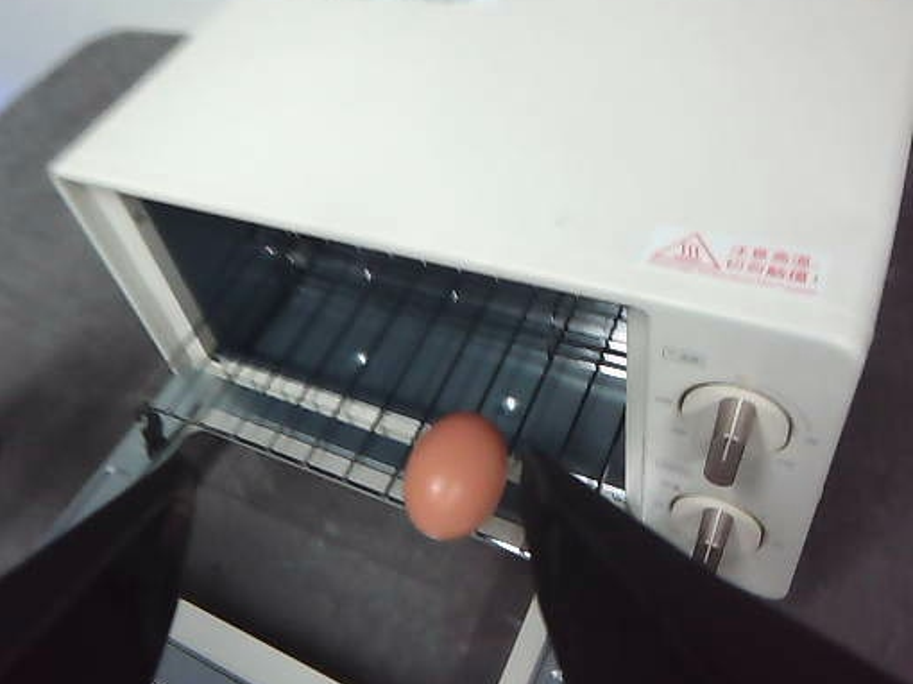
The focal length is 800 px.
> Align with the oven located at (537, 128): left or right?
right
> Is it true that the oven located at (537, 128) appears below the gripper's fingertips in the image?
no
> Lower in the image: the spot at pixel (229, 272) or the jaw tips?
the jaw tips
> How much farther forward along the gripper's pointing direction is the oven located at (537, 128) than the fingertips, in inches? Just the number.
9.5
